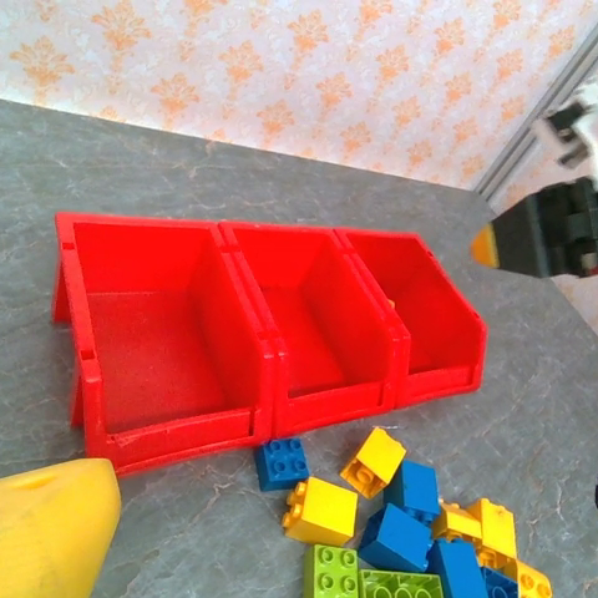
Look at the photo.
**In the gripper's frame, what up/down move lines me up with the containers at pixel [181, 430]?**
Down 0.138 metres.

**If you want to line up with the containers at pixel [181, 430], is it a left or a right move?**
Left.

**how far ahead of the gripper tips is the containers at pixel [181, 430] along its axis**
0.172 metres.

